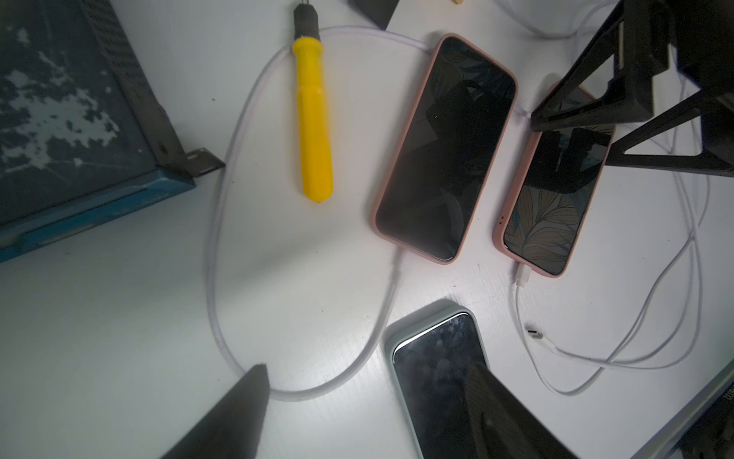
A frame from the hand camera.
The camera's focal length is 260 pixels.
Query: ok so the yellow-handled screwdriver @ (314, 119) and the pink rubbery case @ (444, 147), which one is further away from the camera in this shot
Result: the pink rubbery case
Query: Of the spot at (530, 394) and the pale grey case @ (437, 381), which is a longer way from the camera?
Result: the spot at (530, 394)
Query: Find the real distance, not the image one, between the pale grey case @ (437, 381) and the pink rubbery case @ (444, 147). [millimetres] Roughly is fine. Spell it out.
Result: one hundred sixty-one millimetres
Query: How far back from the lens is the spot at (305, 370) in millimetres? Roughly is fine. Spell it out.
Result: one hundred seventy-four millimetres
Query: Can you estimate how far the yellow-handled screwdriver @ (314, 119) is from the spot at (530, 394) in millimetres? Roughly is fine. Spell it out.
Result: two hundred seventy-two millimetres
